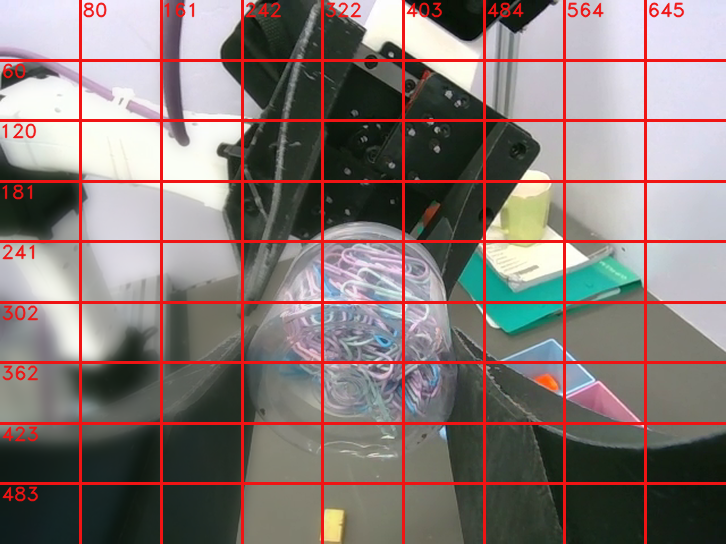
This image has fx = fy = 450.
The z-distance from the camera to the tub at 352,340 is 11.2cm.
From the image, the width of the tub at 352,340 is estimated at 5.2cm.
